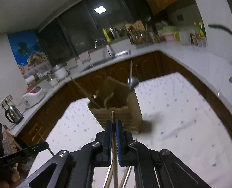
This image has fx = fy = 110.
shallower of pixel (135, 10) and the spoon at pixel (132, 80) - The spoon at pixel (132, 80).
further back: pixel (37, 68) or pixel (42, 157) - Pixel (37, 68).
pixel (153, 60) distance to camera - 120.1 centimetres.
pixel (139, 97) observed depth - 50.1 centimetres.
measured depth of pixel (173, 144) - 23.9 centimetres.
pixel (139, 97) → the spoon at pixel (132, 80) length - 20.5 centimetres.
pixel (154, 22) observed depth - 146.3 centimetres.
